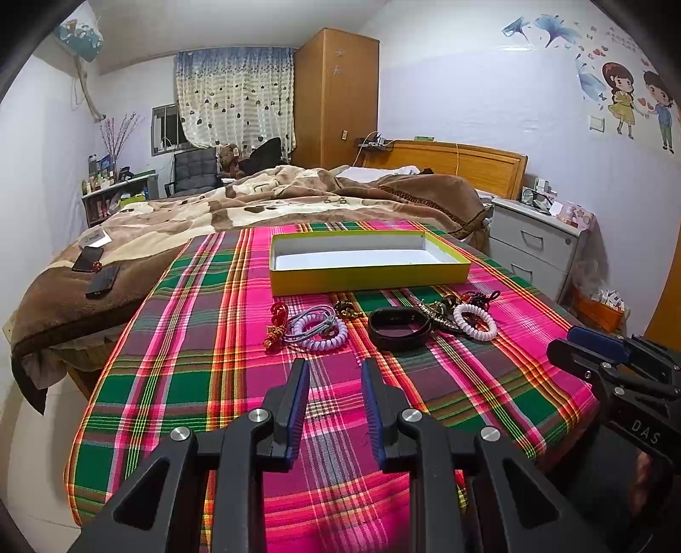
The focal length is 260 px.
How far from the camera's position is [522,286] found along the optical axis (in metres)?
0.37

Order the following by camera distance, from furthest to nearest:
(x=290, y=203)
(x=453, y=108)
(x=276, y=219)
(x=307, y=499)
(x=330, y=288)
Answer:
1. (x=453, y=108)
2. (x=290, y=203)
3. (x=276, y=219)
4. (x=330, y=288)
5. (x=307, y=499)

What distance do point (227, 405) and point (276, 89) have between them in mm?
3056

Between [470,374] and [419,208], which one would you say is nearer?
[470,374]

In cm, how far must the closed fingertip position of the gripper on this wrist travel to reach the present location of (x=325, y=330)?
12.0

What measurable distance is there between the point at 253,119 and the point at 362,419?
2.96 meters

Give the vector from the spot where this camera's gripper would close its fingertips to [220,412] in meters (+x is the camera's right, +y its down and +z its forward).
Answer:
(-0.085, 0.050, 0.034)

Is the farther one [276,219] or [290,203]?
[290,203]

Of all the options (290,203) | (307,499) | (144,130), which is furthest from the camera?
(144,130)

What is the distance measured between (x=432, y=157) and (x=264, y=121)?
185.3 centimetres

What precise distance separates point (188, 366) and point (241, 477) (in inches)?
7.29

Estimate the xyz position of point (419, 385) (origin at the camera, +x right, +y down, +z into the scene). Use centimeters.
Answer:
(6.6, 7.1, 19.6)

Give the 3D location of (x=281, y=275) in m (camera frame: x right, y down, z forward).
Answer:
(-0.064, -0.025, 0.296)

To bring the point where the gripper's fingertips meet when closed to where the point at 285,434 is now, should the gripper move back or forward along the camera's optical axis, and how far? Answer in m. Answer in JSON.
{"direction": "back", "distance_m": 0.060}

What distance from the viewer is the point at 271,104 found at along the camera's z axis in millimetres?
2177

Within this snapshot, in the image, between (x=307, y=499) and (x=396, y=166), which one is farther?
(x=396, y=166)

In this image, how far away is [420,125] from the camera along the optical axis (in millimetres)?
1603

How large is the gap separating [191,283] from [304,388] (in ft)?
1.02

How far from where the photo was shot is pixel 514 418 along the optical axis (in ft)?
0.52

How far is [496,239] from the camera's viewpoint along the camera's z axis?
930 mm

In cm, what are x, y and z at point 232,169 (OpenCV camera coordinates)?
(-104.8, -127.0, 223.1)

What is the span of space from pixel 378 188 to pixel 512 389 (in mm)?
1210

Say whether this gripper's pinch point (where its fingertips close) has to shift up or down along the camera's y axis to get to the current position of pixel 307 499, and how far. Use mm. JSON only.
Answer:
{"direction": "down", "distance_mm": 81}

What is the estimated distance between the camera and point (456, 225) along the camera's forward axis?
0.91 m

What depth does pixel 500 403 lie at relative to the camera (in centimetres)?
17.3

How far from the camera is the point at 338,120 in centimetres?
188.2

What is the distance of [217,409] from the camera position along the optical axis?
16.7 cm
